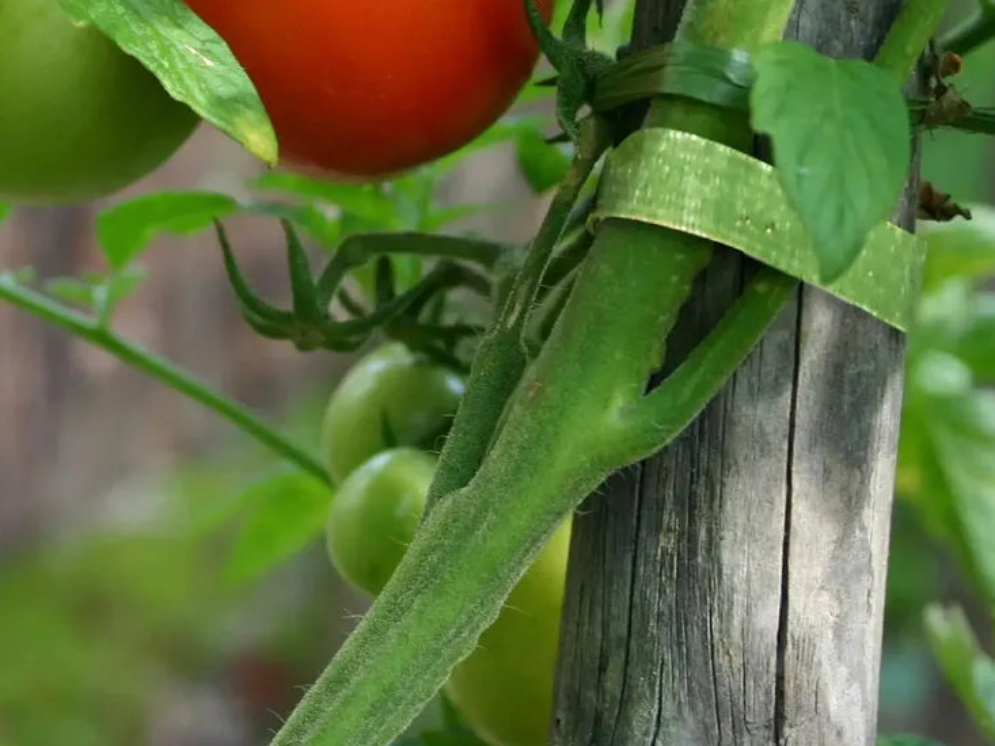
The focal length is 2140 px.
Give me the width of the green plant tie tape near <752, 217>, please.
~13 mm
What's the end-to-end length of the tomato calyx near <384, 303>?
~51 mm
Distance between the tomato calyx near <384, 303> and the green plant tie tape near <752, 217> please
~140 mm
